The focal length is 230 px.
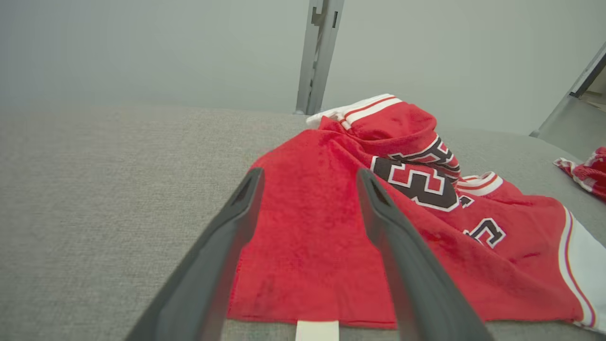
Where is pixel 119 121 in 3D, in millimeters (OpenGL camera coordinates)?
(-235, 54, -287)

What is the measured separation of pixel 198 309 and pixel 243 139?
248 mm

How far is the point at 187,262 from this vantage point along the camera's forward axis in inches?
2.42

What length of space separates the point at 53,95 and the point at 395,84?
92.3cm

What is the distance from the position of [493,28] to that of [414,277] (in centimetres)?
87.2

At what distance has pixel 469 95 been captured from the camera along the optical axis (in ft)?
2.496

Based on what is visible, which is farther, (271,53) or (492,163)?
(271,53)

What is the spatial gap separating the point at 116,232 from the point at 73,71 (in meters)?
0.604

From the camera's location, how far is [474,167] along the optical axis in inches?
12.46

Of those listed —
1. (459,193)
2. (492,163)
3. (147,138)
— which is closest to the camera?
(459,193)

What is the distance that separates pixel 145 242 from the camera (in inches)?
6.54

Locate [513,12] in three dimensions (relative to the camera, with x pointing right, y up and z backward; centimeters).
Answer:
(59.5, 42.4, -61.0)

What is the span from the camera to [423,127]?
202mm

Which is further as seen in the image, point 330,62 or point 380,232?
point 330,62

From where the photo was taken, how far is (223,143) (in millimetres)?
273

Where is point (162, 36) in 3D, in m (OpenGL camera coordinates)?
(-0.321, 0.291, -0.515)

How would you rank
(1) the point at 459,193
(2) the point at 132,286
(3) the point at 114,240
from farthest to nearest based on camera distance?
(1) the point at 459,193
(3) the point at 114,240
(2) the point at 132,286

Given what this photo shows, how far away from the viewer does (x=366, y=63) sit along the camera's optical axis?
638mm

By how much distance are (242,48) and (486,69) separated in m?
0.748

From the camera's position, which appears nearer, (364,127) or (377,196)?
(377,196)

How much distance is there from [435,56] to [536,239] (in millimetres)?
627

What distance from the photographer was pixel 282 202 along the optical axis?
180 millimetres

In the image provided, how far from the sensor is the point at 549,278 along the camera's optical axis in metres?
0.182
